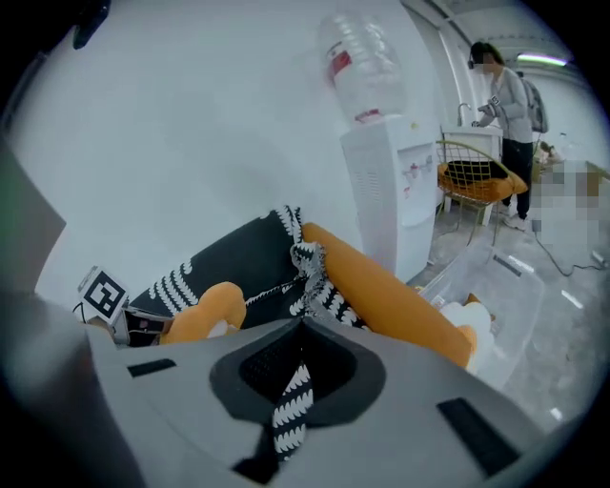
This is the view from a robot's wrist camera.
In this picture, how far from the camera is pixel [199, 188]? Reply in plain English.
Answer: The picture puts pixel [199, 188] at a depth of 445 mm.
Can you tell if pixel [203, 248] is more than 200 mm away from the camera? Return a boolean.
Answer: true
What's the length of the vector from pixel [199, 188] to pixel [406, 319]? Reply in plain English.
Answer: Straight-line distance, pixel [199, 188] to pixel [406, 319]: 707 mm.
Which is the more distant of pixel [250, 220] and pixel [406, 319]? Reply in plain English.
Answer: Checking pixel [250, 220] against pixel [406, 319], the farther from the camera turns out to be pixel [250, 220].
